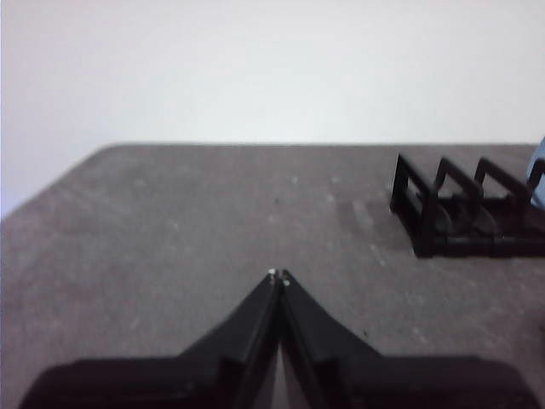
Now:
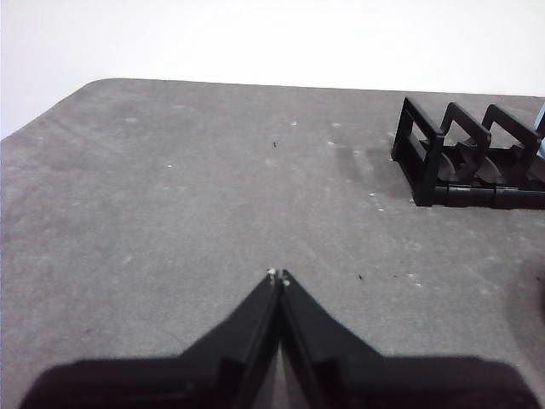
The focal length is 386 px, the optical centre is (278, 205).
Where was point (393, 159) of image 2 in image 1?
[392, 212]
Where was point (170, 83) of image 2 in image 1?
[177, 146]
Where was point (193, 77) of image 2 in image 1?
[198, 139]
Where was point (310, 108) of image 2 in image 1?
[310, 165]
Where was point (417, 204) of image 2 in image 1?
[418, 256]
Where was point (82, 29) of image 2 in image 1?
[94, 100]
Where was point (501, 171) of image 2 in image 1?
[497, 221]
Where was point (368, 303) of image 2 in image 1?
hidden
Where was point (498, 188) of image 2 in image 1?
[496, 238]
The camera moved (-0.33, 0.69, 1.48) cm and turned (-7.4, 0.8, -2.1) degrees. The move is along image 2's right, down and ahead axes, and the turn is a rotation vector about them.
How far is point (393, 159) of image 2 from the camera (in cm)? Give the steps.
Match in image 1: (392, 212)
Lens distortion: small
Without the rotation = (392, 212) rotated by (7.4, -0.8, 2.1) degrees = (387, 166)
Parallax in y = 166 - 159 = 7 px, too small to triangulate
Depth by eye ≈ 48.3 cm
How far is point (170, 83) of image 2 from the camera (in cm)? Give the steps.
Match in image 1: (177, 146)
Lens distortion: small
Without the rotation = (177, 146) rotated by (7.4, -0.8, 2.1) degrees = (171, 89)
Parallax in y = 89 - 83 = 6 px, too small to triangulate
Depth by eye ≈ 70.9 cm
